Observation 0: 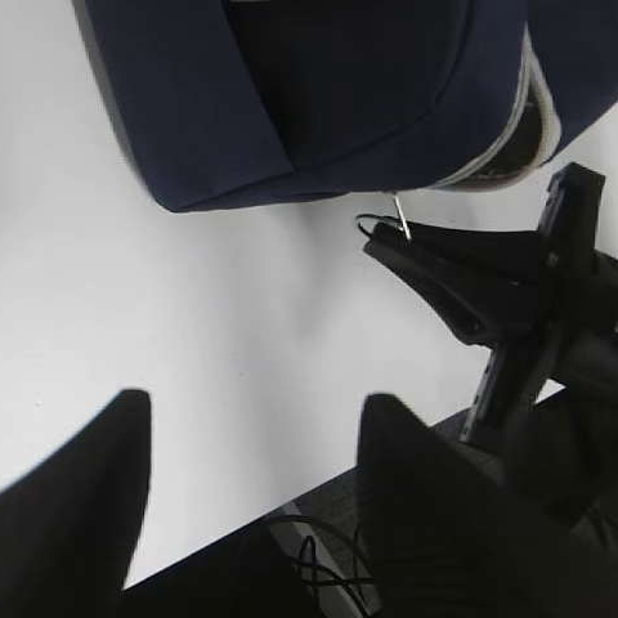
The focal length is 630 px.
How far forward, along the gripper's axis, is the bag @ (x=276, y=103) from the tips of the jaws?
140 mm.
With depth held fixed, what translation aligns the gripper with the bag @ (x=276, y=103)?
7 mm right / 52 mm up.
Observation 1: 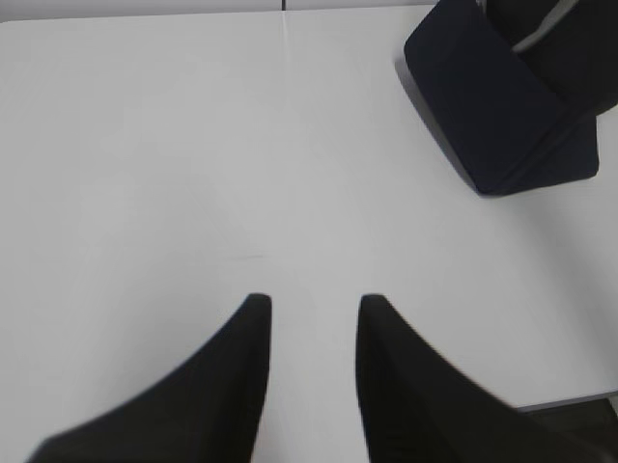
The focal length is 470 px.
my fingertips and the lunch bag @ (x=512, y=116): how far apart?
386 mm.
